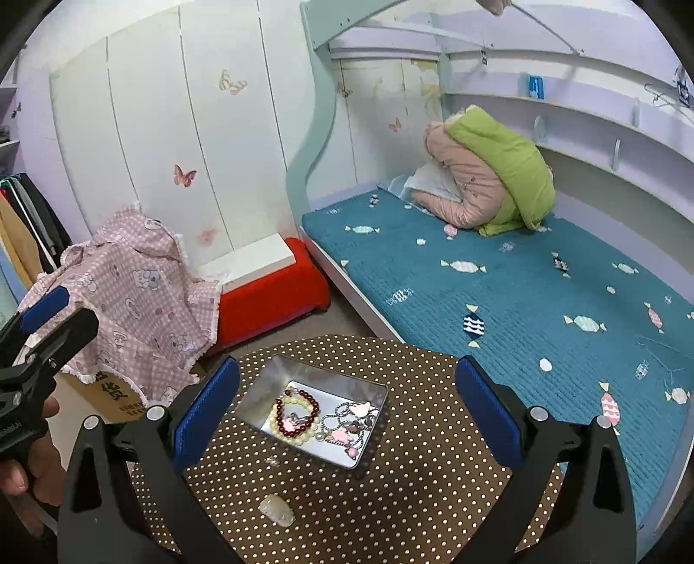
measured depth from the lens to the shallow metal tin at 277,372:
314 mm
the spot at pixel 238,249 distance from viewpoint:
1393 mm
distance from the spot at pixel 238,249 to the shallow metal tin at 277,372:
1232 mm
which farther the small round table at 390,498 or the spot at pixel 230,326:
the spot at pixel 230,326
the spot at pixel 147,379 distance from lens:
629 mm
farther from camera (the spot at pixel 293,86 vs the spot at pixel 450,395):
the spot at pixel 293,86
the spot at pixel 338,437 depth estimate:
270 mm
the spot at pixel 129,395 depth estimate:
670 mm
